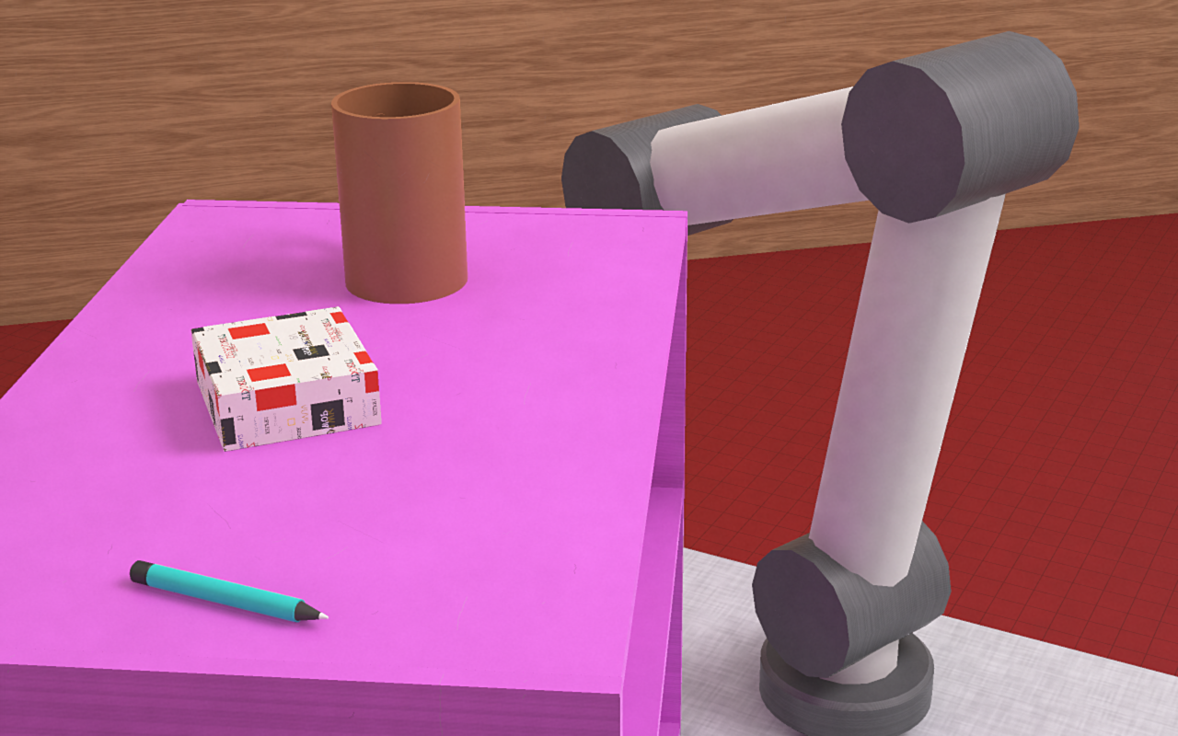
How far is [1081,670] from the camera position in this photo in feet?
4.287

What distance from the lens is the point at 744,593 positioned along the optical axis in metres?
1.407

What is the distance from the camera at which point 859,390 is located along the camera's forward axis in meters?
1.127

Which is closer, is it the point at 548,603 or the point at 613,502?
the point at 548,603

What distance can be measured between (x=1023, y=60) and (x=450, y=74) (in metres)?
2.999

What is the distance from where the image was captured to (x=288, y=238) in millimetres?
1047

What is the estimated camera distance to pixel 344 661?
0.648m

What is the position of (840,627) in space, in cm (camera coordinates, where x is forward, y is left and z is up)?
(118.3, -17.1, -17.6)

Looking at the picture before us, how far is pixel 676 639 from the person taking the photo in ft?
3.947

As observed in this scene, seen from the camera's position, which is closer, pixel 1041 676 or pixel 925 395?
pixel 925 395

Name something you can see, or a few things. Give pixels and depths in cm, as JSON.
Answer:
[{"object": "box", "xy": [285, 378], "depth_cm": 80.1}]

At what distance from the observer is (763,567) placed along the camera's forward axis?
123.2cm

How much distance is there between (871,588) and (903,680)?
90 mm

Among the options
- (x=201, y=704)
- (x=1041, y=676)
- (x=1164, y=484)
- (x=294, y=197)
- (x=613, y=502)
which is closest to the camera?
(x=201, y=704)

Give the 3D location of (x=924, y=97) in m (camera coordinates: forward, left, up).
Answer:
(0.993, -0.191, 0.154)

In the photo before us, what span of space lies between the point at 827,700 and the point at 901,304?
307 millimetres

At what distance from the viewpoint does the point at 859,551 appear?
1.180 metres

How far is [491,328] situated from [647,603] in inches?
8.23
